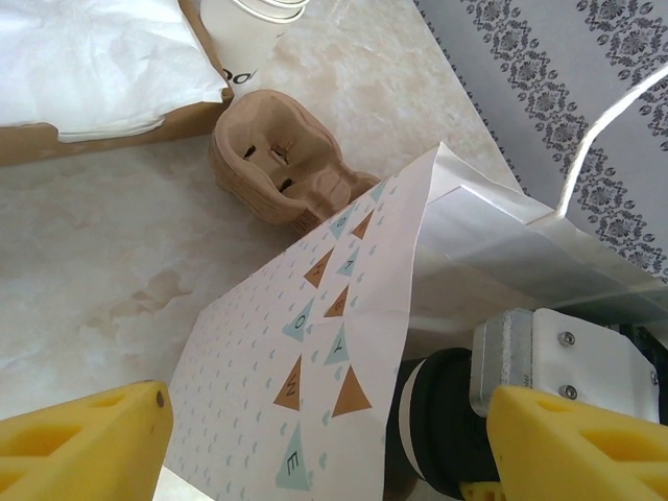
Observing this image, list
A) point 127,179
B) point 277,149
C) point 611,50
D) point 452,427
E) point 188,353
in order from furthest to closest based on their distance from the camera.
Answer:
point 611,50, point 277,149, point 127,179, point 188,353, point 452,427

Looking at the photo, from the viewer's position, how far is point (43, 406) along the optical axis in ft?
0.874

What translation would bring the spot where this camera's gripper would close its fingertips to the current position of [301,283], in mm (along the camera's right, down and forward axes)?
(-12, -22, 80)

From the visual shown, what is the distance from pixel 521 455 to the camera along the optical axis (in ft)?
0.261

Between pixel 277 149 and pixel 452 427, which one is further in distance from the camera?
pixel 277 149

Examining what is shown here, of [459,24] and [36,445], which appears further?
[459,24]

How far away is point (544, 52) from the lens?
650mm

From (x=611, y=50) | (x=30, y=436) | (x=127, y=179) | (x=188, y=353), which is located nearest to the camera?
(x=30, y=436)

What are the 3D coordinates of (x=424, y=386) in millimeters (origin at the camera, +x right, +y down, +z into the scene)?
(57, 78, 239)

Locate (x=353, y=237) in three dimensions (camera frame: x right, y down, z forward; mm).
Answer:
(10, -6, 154)

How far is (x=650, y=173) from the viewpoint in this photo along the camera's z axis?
1.975 ft

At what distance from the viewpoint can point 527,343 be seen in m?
0.153

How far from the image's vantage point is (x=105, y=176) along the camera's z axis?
1.103ft

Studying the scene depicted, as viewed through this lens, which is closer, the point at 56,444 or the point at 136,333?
the point at 56,444

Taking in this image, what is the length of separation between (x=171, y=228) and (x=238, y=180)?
3.05 inches

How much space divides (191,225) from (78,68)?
145mm

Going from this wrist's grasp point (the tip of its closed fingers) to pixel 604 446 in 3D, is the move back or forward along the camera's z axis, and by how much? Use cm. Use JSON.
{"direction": "back", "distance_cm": 2.3}

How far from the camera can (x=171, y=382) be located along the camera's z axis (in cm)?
29.8

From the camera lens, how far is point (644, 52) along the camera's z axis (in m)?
0.563

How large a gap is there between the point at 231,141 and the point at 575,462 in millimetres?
320

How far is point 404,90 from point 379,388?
0.577m

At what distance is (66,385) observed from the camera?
10.87 inches

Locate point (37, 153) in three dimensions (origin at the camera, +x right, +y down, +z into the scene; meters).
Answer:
(-0.215, -0.074, 0.300)

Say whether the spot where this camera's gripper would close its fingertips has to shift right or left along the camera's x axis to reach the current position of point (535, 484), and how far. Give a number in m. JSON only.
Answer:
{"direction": "right", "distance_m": 0.037}

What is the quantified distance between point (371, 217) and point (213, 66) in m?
0.300

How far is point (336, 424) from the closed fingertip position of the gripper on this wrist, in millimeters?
18

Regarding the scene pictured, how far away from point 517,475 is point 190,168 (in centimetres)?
36.1
